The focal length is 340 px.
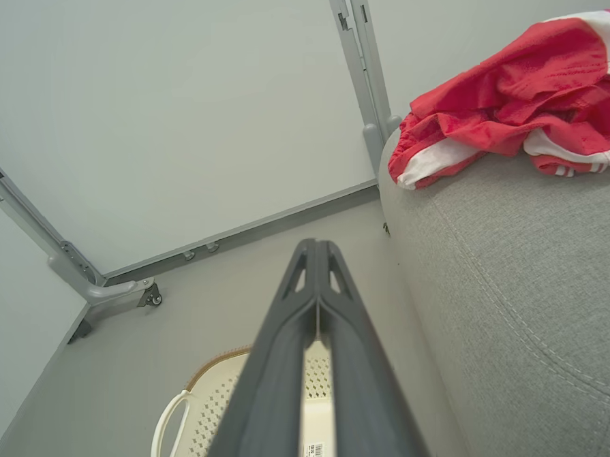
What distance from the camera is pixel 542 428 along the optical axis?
204 millimetres

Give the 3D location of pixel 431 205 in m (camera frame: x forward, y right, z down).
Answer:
(0.366, 0.139, -0.025)

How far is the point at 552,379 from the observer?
200 millimetres

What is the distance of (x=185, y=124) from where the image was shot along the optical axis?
33.06 inches

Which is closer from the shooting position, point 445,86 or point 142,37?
point 445,86

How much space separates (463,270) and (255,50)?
0.70 m

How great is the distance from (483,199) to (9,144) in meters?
1.09

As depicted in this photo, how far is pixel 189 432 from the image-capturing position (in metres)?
0.48

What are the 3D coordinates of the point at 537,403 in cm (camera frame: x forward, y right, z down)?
(20.6, 14.6, 11.0)

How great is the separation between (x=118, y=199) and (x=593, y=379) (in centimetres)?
103.9

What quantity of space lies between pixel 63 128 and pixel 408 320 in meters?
0.93

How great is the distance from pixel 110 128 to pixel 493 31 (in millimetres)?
959

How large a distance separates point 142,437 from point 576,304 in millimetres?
759

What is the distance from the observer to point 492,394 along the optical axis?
24.4 cm

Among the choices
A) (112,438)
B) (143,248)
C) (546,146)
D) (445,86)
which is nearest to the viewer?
(546,146)

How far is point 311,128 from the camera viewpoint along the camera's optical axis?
864mm

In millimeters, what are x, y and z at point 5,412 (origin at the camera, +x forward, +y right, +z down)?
(674, -630, 388)

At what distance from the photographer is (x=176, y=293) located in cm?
99.2

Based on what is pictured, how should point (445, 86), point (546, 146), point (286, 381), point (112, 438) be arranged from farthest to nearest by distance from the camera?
point (112, 438), point (445, 86), point (546, 146), point (286, 381)

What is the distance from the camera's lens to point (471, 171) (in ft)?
1.14

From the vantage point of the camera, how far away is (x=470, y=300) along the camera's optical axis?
274 mm

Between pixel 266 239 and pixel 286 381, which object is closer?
pixel 286 381

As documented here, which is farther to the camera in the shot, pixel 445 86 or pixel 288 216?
pixel 288 216
